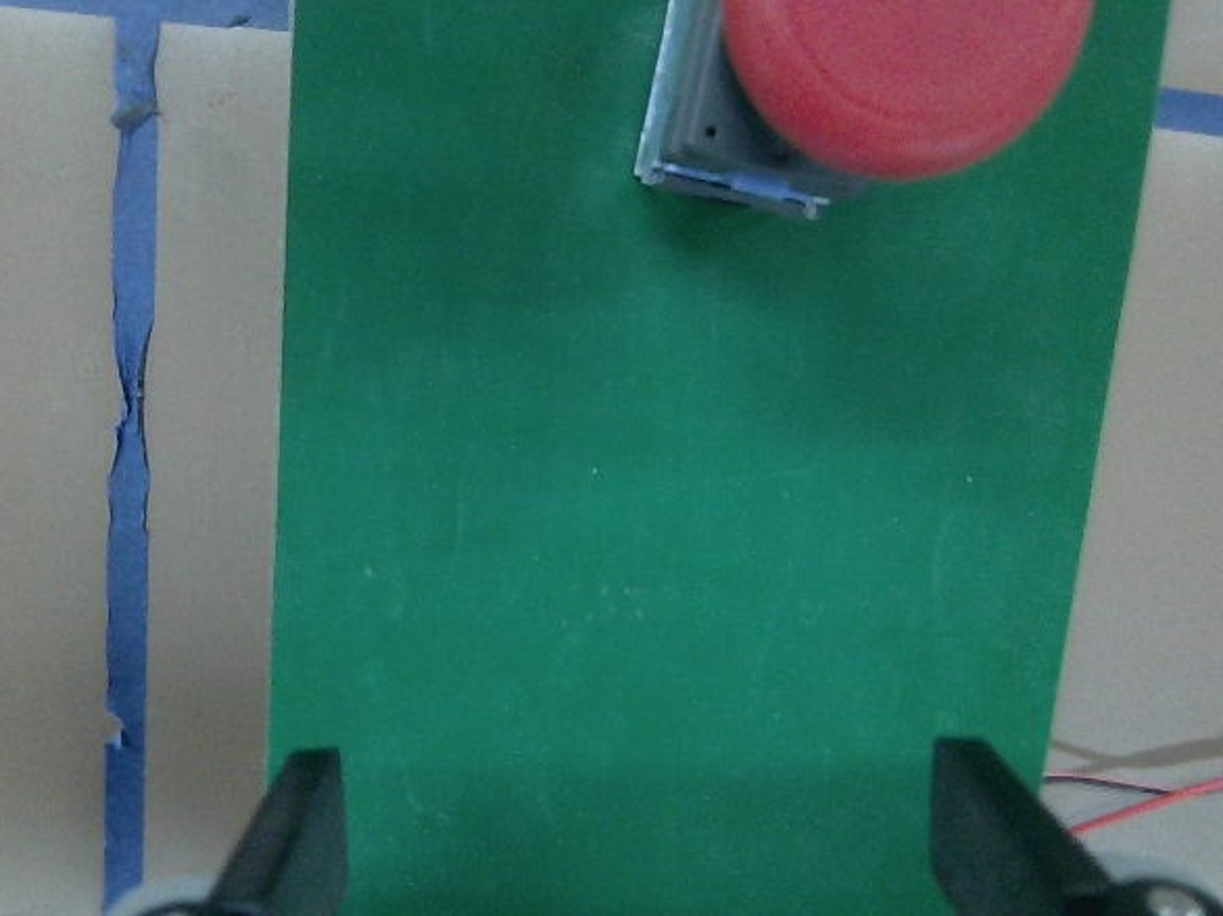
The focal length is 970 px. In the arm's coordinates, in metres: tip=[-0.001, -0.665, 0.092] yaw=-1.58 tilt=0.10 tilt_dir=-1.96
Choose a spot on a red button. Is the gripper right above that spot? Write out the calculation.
Red button: pixel (906, 38)
Going straight down, the gripper lands at: (613, 714)
Error right in the image ≈ 0.029 m
Error up in the image ≈ 0.108 m
Image right, in the arm's axes = (cos(yaw), sin(yaw)) = (cos(-1.58), sin(-1.58)) = (-0.009, -1.000)
Image up, in the arm's axes = (-sin(yaw), cos(yaw)) = (1.000, -0.009)
Move = error right · image right + error up · image up = 0.029 · (-0.009, -1.000) + 0.108 · (1.000, -0.009) = (0.108, -0.030) m
Goal = tip + move = (-0.001, -0.665) + (0.108, -0.030) = (0.107, -0.695) m
Length of the move = √(0.108² + (-0.030)²) = 0.112 m
Lined up (within 0.02 m)? 0.112 ≥ 0.02, so no
